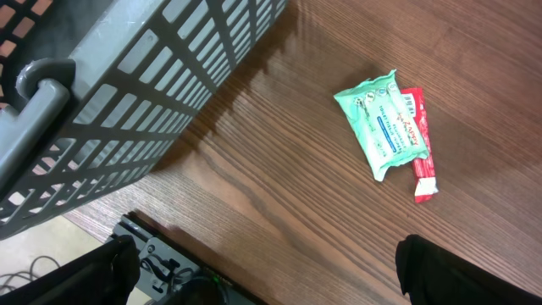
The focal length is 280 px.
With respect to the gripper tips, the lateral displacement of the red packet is 190 millimeters to the right.
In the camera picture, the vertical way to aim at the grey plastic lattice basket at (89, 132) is up.
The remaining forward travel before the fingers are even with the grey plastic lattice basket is 75 millimeters.
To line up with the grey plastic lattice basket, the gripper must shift left.
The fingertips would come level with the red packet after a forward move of 296 millimeters.
